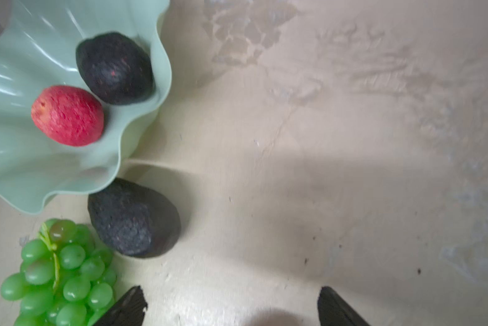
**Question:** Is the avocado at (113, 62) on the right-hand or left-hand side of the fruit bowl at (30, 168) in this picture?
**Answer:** right

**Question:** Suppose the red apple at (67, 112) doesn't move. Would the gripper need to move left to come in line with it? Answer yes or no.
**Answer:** yes

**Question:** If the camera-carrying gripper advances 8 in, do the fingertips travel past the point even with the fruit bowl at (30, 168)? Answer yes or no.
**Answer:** yes

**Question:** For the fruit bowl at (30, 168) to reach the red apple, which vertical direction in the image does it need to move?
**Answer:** up

